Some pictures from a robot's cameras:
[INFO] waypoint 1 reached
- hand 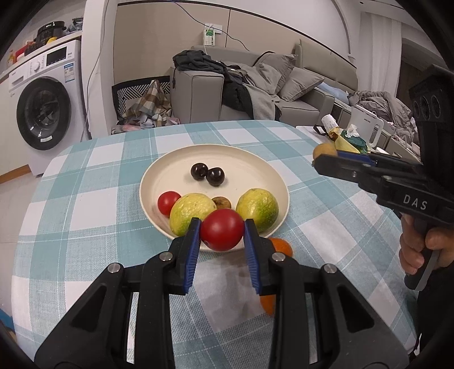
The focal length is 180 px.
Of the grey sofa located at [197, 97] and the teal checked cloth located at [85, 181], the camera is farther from the grey sofa.
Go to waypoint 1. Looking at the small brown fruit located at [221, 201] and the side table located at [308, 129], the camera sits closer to the small brown fruit.
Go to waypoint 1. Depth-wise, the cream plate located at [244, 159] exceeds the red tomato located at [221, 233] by 0.184 m.
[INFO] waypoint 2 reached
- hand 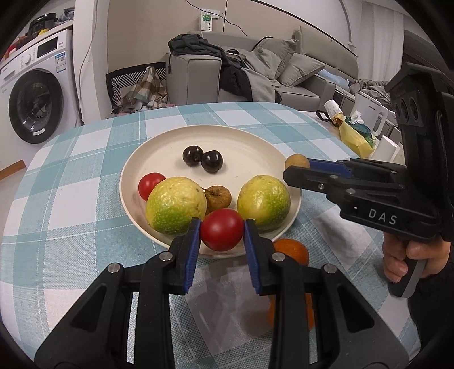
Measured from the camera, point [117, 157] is 0.221 m away.
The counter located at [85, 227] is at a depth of 0.136 m.
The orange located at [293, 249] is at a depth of 0.109 m.
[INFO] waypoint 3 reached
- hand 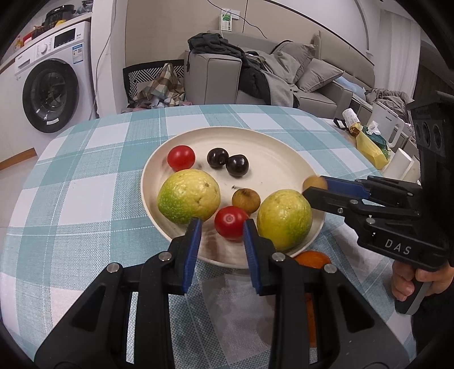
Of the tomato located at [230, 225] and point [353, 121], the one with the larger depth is point [353, 121].
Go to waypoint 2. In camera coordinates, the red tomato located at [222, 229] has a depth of 0.105 m.
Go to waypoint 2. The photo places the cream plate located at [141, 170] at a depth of 0.191 m.
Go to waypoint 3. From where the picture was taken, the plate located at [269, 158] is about 0.232 m away.
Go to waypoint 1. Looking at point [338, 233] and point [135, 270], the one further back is point [338, 233].
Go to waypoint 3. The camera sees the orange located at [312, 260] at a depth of 0.103 m.
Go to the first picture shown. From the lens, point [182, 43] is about 1.157 m away.
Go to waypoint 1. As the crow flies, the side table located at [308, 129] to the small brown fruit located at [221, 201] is 0.775 m.
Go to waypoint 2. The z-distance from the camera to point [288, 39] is 0.952 m.
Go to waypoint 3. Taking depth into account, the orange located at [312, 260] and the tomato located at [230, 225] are 0.067 m apart.
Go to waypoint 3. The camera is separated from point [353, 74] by 1.640 m.
